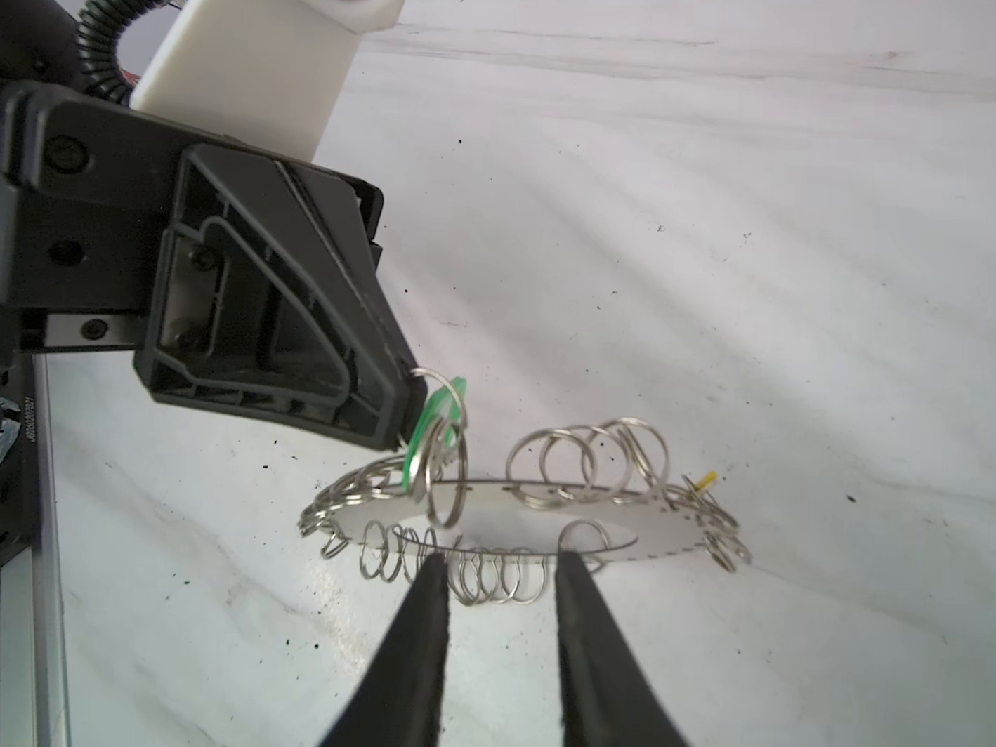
the green tag at (442, 401) left/right of gripper:
Left
forward reach from fingertips to the green tag at (442, 401):
1.0 inches
